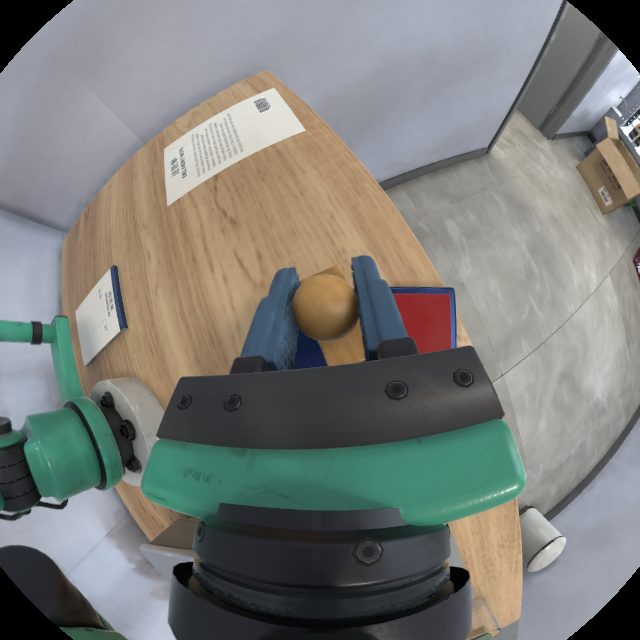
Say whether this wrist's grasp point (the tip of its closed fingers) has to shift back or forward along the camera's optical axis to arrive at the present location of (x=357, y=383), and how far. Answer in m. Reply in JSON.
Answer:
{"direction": "back", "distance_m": 0.071}

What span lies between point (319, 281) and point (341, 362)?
0.214 feet

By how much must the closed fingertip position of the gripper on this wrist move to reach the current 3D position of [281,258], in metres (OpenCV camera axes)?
(-0.041, -0.039, 0.112)

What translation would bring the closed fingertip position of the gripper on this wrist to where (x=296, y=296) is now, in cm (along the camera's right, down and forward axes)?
(-1.2, 1.2, -2.6)

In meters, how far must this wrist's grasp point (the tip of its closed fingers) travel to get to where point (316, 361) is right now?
0.12

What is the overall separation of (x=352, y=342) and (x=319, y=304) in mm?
60

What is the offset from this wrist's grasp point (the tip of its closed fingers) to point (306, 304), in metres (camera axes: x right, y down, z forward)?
(-0.008, 0.016, -0.029)

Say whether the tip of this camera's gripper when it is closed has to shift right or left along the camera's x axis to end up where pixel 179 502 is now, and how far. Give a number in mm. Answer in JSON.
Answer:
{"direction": "left", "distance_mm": 30}

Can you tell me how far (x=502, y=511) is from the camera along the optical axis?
17.1 centimetres

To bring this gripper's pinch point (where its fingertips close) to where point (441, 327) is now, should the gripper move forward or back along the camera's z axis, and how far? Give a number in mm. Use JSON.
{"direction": "forward", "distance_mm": 72}

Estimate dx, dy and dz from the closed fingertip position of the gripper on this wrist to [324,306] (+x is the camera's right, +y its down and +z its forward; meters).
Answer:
(-0.001, 0.016, -0.032)

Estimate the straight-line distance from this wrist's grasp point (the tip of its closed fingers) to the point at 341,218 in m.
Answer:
0.13

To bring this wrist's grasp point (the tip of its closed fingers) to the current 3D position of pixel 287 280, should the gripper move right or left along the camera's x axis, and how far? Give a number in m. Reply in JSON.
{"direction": "left", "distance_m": 0.017}

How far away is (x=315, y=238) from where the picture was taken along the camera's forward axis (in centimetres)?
22.8

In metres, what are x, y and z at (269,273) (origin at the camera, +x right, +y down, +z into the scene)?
(-0.049, -0.046, 0.232)

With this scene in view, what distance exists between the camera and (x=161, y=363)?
0.807 feet

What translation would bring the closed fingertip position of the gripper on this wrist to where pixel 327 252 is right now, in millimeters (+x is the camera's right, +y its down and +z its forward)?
(4, -43, 106)

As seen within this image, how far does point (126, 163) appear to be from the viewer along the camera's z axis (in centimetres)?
30.1

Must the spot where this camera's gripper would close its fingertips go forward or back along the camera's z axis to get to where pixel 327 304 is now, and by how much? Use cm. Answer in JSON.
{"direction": "back", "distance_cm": 3.2}
